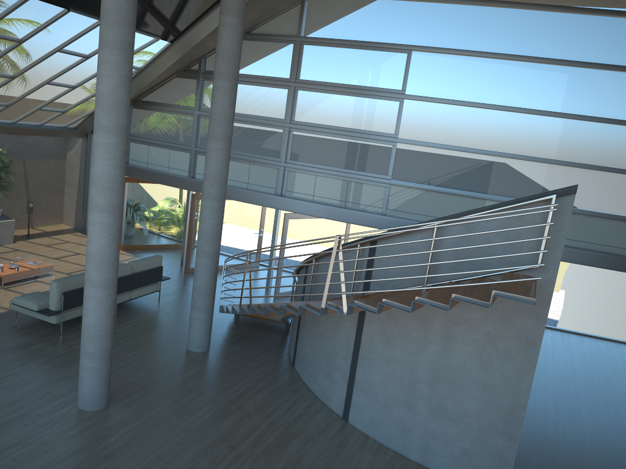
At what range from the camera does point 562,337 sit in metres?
12.3

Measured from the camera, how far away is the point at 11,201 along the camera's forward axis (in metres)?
14.8

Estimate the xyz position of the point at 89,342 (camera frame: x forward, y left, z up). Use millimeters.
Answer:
(6642, 2738, -1322)

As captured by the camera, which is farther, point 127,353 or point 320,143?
point 320,143

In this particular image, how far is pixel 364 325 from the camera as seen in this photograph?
23.4ft

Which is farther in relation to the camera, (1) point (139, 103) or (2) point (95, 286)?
(1) point (139, 103)

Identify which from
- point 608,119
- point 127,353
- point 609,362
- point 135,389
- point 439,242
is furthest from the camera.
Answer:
point 609,362

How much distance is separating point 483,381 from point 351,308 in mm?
1846

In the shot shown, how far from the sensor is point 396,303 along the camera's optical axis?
211 inches

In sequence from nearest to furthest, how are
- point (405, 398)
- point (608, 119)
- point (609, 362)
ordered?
point (405, 398), point (608, 119), point (609, 362)

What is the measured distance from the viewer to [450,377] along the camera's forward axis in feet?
20.8

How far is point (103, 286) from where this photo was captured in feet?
21.4

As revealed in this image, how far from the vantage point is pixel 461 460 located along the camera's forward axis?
20.9 ft

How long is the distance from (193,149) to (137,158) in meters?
2.04

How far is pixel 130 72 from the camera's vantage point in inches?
244

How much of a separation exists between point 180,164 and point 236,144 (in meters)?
1.80

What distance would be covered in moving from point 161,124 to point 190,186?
198 centimetres

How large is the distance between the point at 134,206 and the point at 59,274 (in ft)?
10.3

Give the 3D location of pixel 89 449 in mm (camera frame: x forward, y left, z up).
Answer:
(6070, 2502, -2406)

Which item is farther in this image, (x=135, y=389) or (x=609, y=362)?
(x=609, y=362)

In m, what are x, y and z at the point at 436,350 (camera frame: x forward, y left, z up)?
(6.42, -1.46, -1.38)

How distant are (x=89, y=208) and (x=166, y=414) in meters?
2.79

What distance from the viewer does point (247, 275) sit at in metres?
13.8
